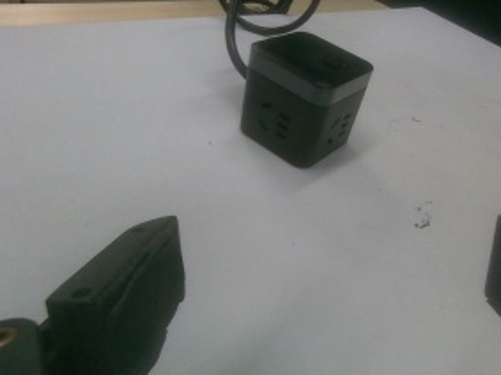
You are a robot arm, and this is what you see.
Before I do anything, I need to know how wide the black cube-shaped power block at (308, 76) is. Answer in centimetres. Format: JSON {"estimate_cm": 7.2}
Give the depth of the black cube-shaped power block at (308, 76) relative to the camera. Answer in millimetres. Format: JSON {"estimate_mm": 207}
